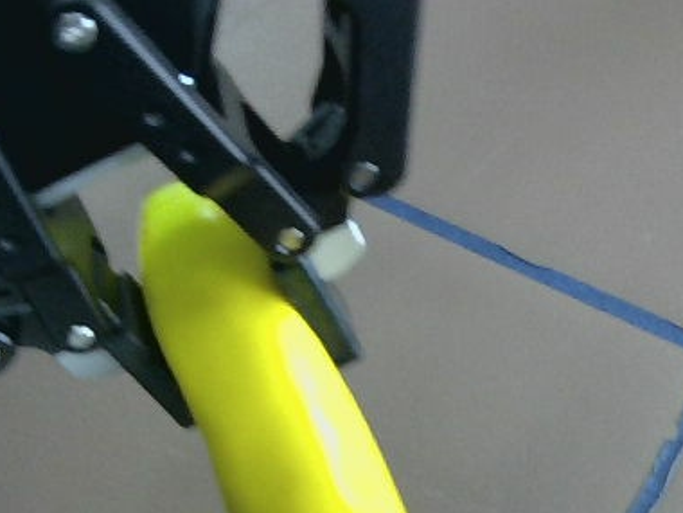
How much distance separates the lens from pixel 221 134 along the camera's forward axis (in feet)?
0.413

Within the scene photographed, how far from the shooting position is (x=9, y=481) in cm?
38.0

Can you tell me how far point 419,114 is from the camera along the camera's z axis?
47.0 cm

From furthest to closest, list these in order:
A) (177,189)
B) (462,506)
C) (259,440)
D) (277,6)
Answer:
(277,6) → (462,506) → (177,189) → (259,440)

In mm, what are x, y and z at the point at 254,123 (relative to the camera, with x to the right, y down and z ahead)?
(-15, -23, 143)

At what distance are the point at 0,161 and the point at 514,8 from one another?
0.432 m

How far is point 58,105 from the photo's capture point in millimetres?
119

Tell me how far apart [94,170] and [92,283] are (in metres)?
0.026

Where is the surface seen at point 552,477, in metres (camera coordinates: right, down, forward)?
(0.089, 0.093, 0.351)

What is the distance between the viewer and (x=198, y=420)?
0.494 ft

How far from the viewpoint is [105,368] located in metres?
0.153

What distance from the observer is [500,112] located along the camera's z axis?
1.519ft

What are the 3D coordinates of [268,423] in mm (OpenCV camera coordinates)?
(-12, 29, 141)

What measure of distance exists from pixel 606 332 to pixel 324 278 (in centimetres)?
26.3

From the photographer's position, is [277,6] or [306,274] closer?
[306,274]

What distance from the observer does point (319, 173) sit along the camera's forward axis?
0.473 ft

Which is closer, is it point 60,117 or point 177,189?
point 60,117

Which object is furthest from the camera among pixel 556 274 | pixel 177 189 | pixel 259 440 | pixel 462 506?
pixel 556 274

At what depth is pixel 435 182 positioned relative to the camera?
1.453 feet

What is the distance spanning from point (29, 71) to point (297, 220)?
47 mm

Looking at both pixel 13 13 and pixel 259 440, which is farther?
pixel 259 440

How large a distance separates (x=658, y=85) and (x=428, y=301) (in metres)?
0.177

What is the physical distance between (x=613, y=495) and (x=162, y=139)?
0.933 ft
